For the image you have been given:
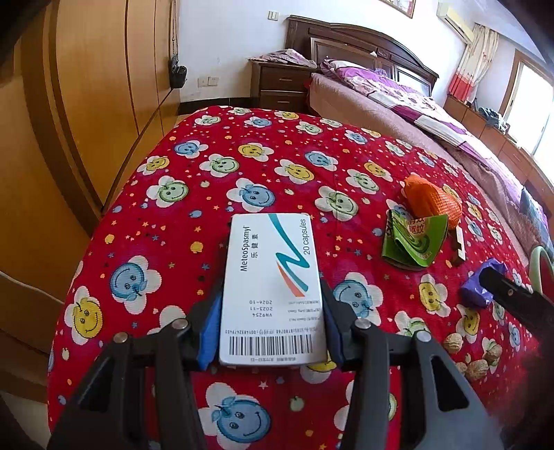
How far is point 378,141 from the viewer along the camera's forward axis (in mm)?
297

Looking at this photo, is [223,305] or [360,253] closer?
[223,305]

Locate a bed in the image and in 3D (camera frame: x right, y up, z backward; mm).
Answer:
(398,114), at (687, 632, -910)

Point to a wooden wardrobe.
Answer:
[87, 104]

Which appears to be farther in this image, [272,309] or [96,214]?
[96,214]

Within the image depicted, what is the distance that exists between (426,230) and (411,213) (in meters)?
0.04

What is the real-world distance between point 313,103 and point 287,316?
1658 millimetres

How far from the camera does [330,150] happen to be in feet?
0.81

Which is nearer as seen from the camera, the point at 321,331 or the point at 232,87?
the point at 321,331

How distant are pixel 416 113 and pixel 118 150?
135.2cm

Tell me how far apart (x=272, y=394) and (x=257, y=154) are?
0.21 meters

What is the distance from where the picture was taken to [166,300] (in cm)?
11.0

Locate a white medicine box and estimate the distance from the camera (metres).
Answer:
(274, 287), 0.100 metres

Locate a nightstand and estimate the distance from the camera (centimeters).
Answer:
[280,87], 137.3 centimeters

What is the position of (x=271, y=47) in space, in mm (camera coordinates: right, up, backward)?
(-23, 1539, -1326)

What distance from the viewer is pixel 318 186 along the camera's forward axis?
192mm

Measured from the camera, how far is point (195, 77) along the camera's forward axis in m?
1.39

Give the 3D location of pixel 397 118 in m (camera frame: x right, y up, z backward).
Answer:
(0.631, 0.568, -0.852)

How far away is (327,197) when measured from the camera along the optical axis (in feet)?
0.61

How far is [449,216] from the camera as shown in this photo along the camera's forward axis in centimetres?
15.5

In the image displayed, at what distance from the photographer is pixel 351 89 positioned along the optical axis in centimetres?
112.4
